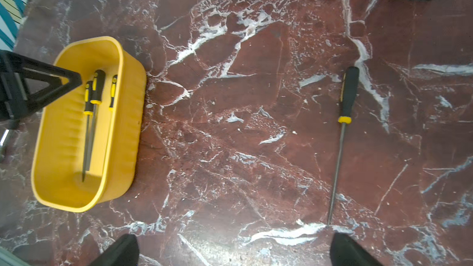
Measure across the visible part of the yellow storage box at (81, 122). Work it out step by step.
True size ~ 17.1 cm
Opposite edges: (42, 115), (140, 133)
Size in the image = sqrt((140 - 42)**2 + (133 - 115)**2) = 100 px
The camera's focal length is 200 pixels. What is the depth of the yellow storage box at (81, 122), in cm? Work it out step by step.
Distance = focal length * true size / size in the image = 200 * 17.1 / 100 = 34.2 cm
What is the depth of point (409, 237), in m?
0.207
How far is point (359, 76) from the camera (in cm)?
24.6
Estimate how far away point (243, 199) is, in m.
0.271
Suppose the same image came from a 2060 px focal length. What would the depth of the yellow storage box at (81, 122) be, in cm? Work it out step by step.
Distance = focal length * true size / size in the image = 2060 * 17.1 / 100 = 352.3 cm
